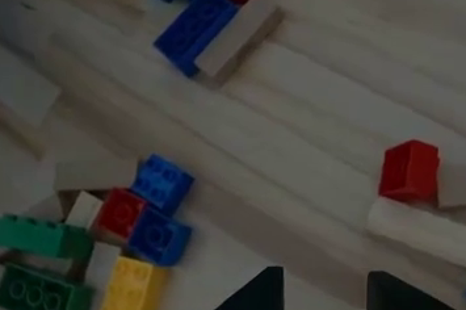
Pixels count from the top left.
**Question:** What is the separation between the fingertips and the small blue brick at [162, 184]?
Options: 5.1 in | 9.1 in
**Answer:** 9.1 in

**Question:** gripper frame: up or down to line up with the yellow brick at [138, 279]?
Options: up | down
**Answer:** down

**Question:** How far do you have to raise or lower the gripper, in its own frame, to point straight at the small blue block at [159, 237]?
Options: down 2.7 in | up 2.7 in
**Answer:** down 2.7 in

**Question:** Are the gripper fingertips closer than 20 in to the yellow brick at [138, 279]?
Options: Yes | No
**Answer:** Yes

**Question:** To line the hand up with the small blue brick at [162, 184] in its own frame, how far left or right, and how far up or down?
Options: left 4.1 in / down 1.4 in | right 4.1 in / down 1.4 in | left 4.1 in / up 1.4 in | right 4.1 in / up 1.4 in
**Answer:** left 4.1 in / down 1.4 in

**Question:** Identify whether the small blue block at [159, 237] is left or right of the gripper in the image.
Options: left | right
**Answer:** left

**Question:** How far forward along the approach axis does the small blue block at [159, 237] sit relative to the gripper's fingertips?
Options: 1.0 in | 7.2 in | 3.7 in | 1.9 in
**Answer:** 7.2 in

